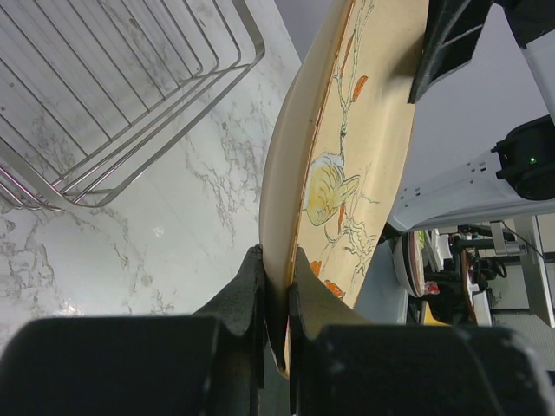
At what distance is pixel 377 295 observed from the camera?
0.879 m

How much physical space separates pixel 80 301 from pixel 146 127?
191 millimetres

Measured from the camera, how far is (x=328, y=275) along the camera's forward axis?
21.2 cm

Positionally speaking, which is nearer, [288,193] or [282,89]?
[288,193]

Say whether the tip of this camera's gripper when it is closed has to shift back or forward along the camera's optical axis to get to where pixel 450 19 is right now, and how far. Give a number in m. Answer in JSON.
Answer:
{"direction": "forward", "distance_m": 0.043}

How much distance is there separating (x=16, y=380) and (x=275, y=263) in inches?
3.12

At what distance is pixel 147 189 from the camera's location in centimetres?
36.3

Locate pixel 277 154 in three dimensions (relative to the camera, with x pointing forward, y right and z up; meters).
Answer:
(0.109, -0.002, 0.017)

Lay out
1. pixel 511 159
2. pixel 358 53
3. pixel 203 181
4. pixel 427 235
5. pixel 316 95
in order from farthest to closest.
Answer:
pixel 427 235 > pixel 511 159 > pixel 203 181 > pixel 358 53 > pixel 316 95

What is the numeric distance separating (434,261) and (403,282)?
0.573 meters

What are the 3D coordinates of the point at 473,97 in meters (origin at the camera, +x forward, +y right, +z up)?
(0.719, 0.407, 0.239)

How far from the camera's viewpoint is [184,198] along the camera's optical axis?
0.404 metres

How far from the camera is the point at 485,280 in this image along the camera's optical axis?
3.877 m

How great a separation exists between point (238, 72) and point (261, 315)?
53.0 cm

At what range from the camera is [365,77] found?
18.1cm

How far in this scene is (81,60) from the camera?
32.0cm

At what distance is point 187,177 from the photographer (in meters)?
0.413

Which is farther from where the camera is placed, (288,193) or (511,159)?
(511,159)

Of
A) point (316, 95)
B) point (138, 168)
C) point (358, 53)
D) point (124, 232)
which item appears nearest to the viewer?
point (316, 95)

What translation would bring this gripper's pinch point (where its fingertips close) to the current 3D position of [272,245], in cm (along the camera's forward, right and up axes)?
(-4.1, -0.1, 0.7)

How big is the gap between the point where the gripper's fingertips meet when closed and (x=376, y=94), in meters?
0.113

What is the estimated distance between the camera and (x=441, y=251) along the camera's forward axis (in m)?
1.527

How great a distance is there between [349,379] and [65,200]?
0.198m

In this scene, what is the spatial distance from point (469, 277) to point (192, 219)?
3325 mm

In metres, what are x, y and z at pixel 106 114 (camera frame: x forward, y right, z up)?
(0.335, -0.176, 0.094)

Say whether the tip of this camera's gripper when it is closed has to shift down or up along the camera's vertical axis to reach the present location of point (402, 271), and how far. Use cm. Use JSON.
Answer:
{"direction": "down", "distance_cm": 16.9}

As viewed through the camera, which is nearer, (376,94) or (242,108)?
(376,94)
